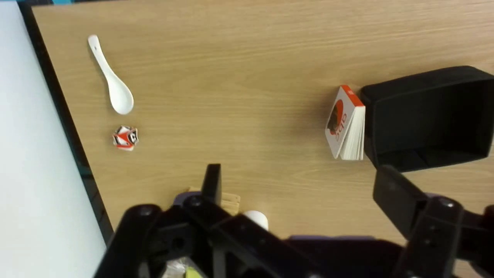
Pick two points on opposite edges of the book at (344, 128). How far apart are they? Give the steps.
Physical span ≈ 12.4 cm
Edges: (343, 160), (347, 85)
Apparent span = √((347 - 343)² + (160 - 85)²) = 75 px
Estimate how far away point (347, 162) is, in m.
0.550
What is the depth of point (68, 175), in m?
0.662
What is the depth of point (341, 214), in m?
0.613
